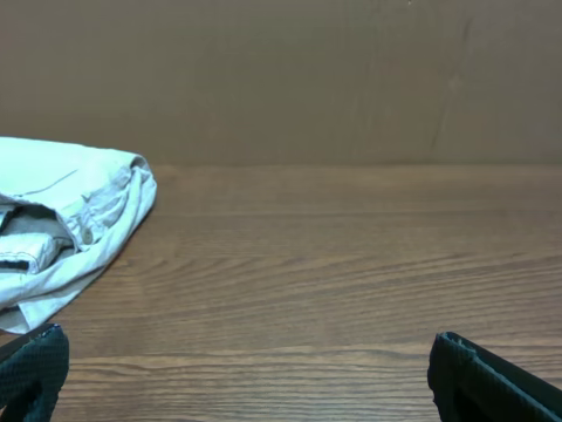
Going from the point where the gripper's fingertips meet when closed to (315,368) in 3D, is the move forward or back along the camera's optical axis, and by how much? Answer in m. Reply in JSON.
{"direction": "forward", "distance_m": 0.197}

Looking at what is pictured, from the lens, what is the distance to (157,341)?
29.9cm

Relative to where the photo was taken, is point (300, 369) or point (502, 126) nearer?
point (300, 369)

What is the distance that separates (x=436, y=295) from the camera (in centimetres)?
37.7

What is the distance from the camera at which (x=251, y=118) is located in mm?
588

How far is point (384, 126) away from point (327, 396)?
47.0 cm

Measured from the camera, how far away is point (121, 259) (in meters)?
0.386

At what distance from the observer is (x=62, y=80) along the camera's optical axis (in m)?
0.514

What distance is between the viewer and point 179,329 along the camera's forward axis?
0.312 meters

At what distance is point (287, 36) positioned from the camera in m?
0.535

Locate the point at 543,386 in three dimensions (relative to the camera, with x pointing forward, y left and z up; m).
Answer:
(0.070, -0.046, -0.031)

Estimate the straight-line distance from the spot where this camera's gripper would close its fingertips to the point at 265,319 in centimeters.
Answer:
24.4

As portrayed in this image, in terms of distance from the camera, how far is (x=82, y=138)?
56.0cm

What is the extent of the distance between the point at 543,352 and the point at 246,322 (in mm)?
246

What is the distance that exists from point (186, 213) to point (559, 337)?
0.396 m

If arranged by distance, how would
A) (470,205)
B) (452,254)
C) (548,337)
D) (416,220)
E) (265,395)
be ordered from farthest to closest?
(470,205) > (416,220) > (452,254) > (548,337) > (265,395)

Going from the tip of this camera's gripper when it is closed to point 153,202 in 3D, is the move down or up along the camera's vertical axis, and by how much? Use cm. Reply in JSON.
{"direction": "up", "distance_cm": 4.6}

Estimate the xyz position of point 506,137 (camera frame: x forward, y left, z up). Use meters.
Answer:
(0.684, -0.388, 0.126)

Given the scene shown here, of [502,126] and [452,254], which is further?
[502,126]

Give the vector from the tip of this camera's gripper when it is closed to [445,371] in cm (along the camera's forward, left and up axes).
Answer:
(-0.3, -4.7, -0.4)

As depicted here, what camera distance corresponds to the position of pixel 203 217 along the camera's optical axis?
47.1cm

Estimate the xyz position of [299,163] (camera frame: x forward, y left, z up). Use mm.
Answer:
(639, -29, 79)

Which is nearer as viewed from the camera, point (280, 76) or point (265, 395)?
point (265, 395)

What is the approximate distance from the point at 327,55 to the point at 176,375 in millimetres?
470

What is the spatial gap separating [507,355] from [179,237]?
0.330 metres

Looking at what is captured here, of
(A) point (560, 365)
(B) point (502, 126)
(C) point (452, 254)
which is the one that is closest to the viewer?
(A) point (560, 365)

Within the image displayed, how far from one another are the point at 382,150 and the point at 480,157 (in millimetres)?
186
